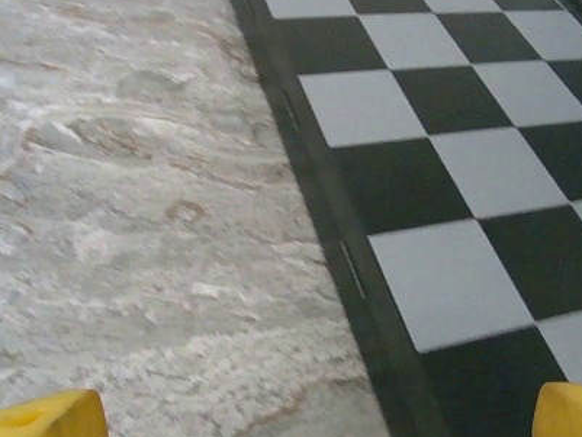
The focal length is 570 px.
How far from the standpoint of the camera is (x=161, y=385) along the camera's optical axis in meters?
0.183

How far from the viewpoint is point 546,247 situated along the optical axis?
185 mm

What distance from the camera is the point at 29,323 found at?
0.623 feet

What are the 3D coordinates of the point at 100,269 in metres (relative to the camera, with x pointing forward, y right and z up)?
(0.206, -0.068, -0.018)

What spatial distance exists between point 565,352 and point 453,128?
9.3 cm

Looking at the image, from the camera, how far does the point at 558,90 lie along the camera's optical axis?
0.791 feet

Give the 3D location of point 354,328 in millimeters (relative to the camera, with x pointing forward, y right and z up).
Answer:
(198, 22, -38)

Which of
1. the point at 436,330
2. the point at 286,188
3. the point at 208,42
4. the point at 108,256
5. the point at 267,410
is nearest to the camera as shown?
the point at 436,330

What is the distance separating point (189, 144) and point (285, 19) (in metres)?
0.069

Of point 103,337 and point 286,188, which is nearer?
point 103,337

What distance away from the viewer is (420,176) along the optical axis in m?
0.198

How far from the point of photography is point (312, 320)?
20.4 centimetres

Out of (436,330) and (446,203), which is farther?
(446,203)

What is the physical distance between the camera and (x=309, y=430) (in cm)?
18.0

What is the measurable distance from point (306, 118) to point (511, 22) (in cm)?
13.0

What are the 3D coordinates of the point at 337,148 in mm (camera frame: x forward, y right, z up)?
(202, 17, 25)

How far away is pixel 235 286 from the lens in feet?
0.684

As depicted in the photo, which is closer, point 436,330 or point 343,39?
point 436,330

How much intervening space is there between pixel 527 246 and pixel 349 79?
0.095 metres

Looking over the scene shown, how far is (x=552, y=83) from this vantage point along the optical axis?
0.802 ft

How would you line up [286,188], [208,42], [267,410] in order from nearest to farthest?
[267,410]
[286,188]
[208,42]

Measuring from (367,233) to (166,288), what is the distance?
0.076m

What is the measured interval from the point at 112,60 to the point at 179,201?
0.095 meters
